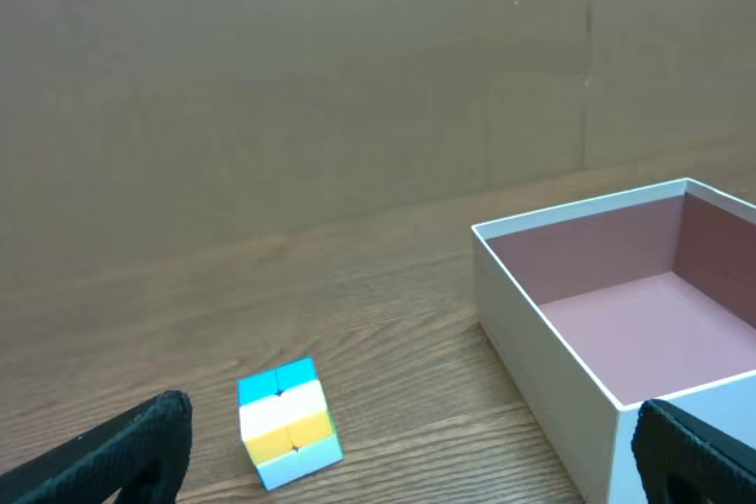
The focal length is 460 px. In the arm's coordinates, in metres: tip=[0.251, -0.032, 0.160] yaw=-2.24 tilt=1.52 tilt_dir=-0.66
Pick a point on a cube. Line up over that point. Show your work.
Cube: at (289, 431)
Where the gripper would land: below the picture
Error right in the picture ≈ -0.089 m
Error up in the picture ≈ 0.111 m
Picture right, in the arm's axes = (cos(yaw), sin(yaw)) = (cos(-2.24), sin(-2.24)) = (-0.620, -0.784)
Picture up, in the arm's axes = (-sin(yaw), cos(yaw)) = (0.784, -0.620)
Move = error right · picture right + error up · picture up = -0.089 · (-0.620, -0.784) + 0.111 · (0.784, -0.620) = (0.142, 0.001) m
New position = tip + move = (0.251, -0.032) + (0.142, 0.001) = (0.393, -0.031) m
Distance to move = √(0.142² + 0.001²) = 0.142 m
Lined up before moving (within 0.02 m)? 0.142 ≥ 0.02, so no
